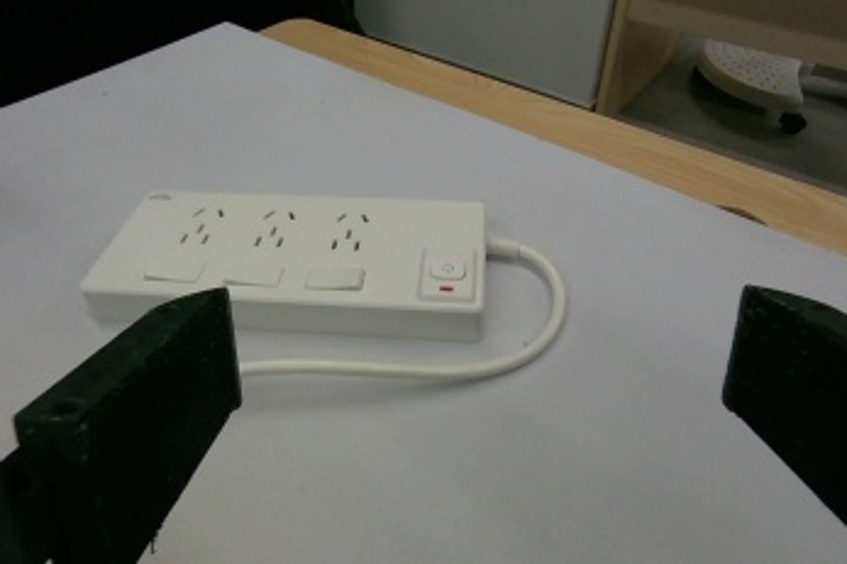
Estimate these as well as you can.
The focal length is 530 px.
Operator: Estimate the physical length of the white power strip from the picture. Report lengths in inches.
Robot: About 8.4 inches
Operator: what depth is the white power strip at
Report lengths in inches.
Robot: About 11.2 inches
